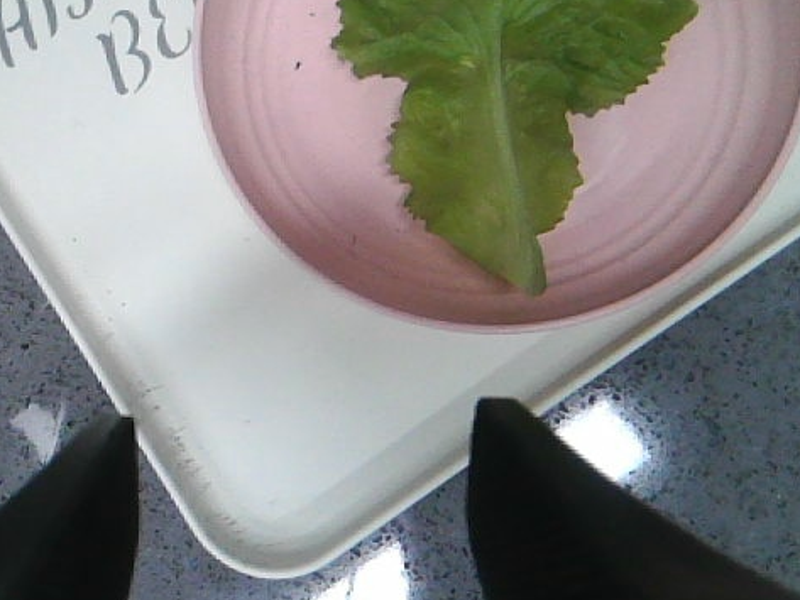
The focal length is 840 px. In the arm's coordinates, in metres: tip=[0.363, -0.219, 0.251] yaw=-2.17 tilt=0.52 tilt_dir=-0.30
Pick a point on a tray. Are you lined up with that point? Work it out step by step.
Tray: at (301, 413)
Where the gripper would land: (369, 397)
Offset right in the image ≈ -0.024 m
Offset up in the image ≈ -0.006 m
Image right, in the arm's axes = (cos(yaw), sin(yaw)) = (cos(-2.17), sin(-2.17)) = (-0.564, -0.826)
Image up, in the arm's axes = (-sin(yaw), cos(yaw)) = (0.826, -0.564)
Move = offset right × image right + offset up × image up = -0.024 × (-0.564, -0.826) + (-0.006) × (0.826, -0.564) = (0.009, 0.023) m
Goal = tip + move = (0.363, -0.219) + (0.009, 0.023) = (0.372, -0.196) m
Length of the move = √(0.009² + 0.023²) = 0.025 m
Lined up (within 0.02 m)? 0.025 ≥ 0.02, so no
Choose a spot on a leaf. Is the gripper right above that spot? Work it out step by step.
Leaf: at (523, 4)
Where the gripper would land: (369, 397)
Offset right in the image ≈ 0.052 m
Offset up in the image ≈ 0.133 m
Image right, in the arm's axes = (cos(yaw), sin(yaw)) = (cos(-2.17), sin(-2.17)) = (-0.564, -0.826)
Image up, in the arm's axes = (-sin(yaw), cos(yaw)) = (0.826, -0.564)
Move = offset right × image right + offset up × image up = 0.052 × (-0.564, -0.826) + 0.133 × (0.826, -0.564) = (0.081, -0.118) m
Goal = tip + move = (0.363, -0.219) + (0.081, -0.118) = (0.444, -0.337) m
Length of the move = √(0.081² + (-0.118)²) = 0.143 m
Lined up (within 0.02 m)? 0.143 ≥ 0.02, so no
